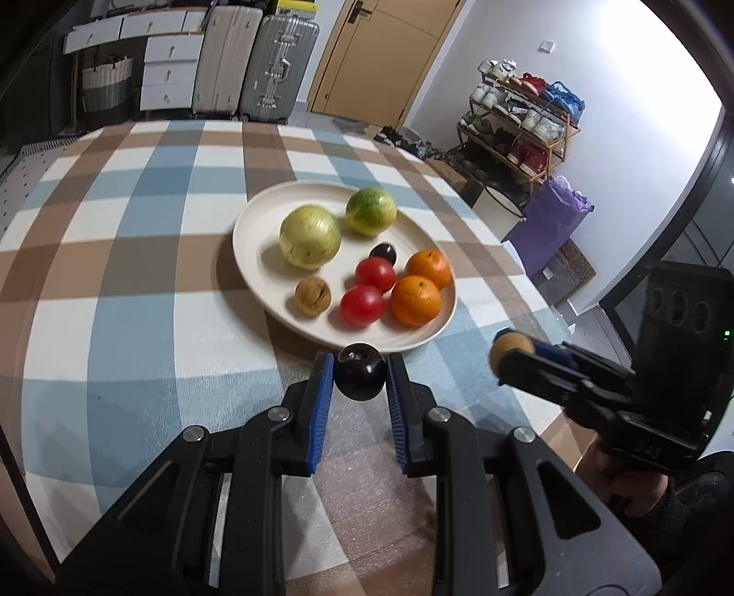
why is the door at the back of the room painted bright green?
it's not green, it's tan.
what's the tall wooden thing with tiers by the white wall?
it's a rack holding several pairs of shoes.
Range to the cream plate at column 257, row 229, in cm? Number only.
23
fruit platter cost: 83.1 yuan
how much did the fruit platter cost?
the fruit platter cost 83.1 yuan.
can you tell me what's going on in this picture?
a gripper holds a dark round fruit over a checkered tablecloth, with a plate of assorted fruit behind it and another gripper off to the right.
